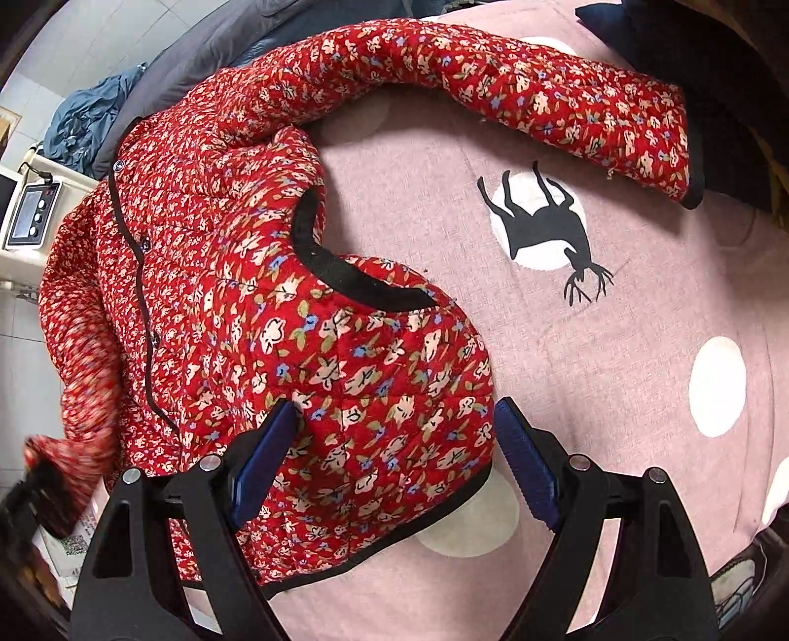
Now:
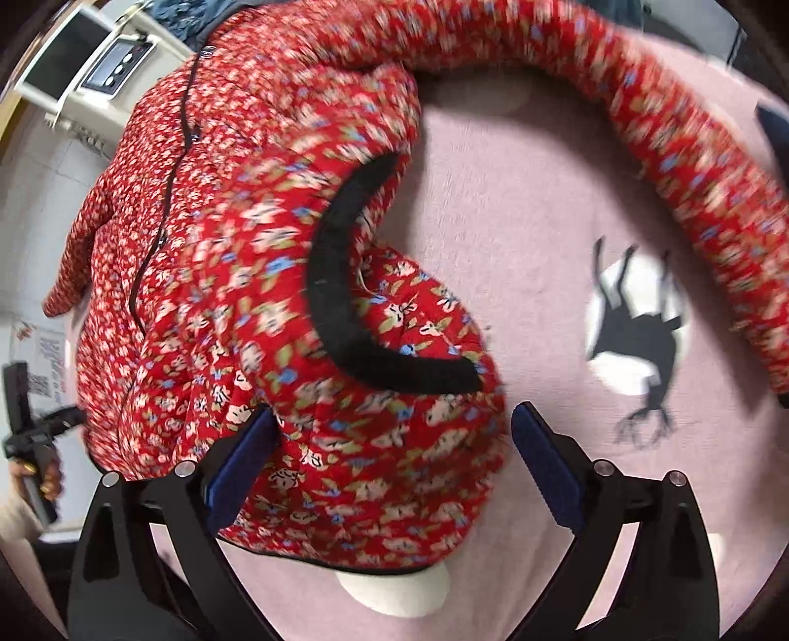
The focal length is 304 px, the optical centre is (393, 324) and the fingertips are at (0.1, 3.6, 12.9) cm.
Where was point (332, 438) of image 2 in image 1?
[359, 372]
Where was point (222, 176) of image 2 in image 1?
[185, 267]
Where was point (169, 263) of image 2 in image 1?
[170, 353]
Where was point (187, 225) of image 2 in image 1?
[172, 316]
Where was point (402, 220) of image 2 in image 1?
[338, 234]
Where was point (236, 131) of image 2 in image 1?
[183, 227]
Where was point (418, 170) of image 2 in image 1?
[334, 196]
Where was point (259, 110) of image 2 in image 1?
[195, 202]
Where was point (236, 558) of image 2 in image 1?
[332, 587]
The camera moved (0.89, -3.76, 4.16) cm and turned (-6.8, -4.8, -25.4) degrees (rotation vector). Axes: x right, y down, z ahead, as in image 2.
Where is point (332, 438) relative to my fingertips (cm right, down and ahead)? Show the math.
Same point in image 1: (359, 372)
Lens distortion: small
Without the rotation = (359, 372) rotated by (6.8, 4.8, 25.4) degrees = (375, 323)
Shift in y = 323 - 438 = -115 px
Pixels from centre = 323 - 324 = -1 px
Depth = (focal length * move down - pixels from centre * move ahead) / shift = (304 * (-3.76) - (-1) * 4.16) / (-115) = (-1143.04 - (-4.16)) / (-115) = -1138.88 / (-115) = 9.9 cm
Right of the camera ≈ -2.1 cm
Down from the camera ≈ 4.0 cm
Offset = (right, down, depth) - fingertips = (-2.1, 4.0, 9.9) - (0.1, 3.6, 12.9) = (-2.2, 0.4, -3.0) cm
If I closed now, would that point be between the fingertips? maybe
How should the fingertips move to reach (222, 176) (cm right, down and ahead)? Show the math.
Same point in image 1: (185, 267)
Lens distortion: significant, but it mostly cancels in the depth
Without the rotation = (185, 267) rotated by (6.8, 4.8, 25.4) degrees = (263, 154)
Shift in x = 263 - 222 = 41 px
Pixels from centre = 263 - 393 = -130 px
Depth = (focal length * move right - pixels from centre * move ahead) / shift = (304 * 0.89 - (-130) * 4.16) / 41 = (270.56 - (-540.8)) / 41 = 811.36 / 41 = 19.8 cm
Right of the camera ≈ -14.0 cm
Down from the camera ≈ -12.1 cm
Offset = (right, down, depth) - fingertips = (-14.0, -12.1, 19.8) - (0.1, 3.6, 12.9) = (-14.1, -15.7, 6.9) cm
If I closed now, would that point be between the fingertips? no
